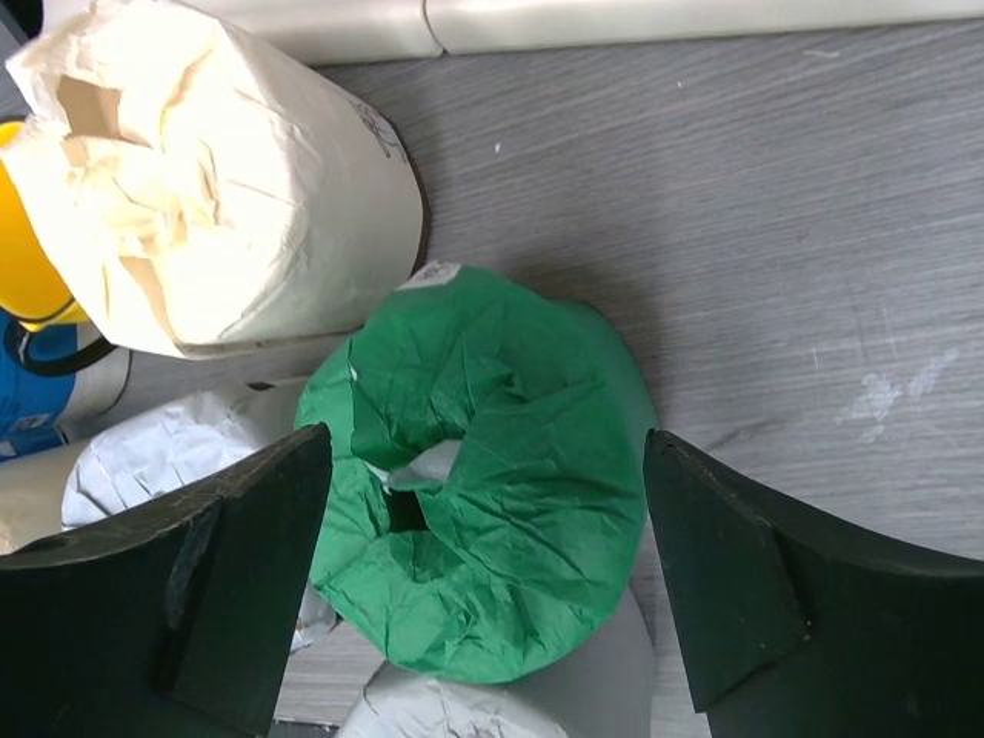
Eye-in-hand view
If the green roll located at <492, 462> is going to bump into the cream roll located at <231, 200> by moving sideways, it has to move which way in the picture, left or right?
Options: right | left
left
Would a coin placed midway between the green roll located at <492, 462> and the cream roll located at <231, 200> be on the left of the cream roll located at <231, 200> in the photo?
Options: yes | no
no
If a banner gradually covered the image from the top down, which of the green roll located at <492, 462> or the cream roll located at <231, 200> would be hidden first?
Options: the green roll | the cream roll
the cream roll
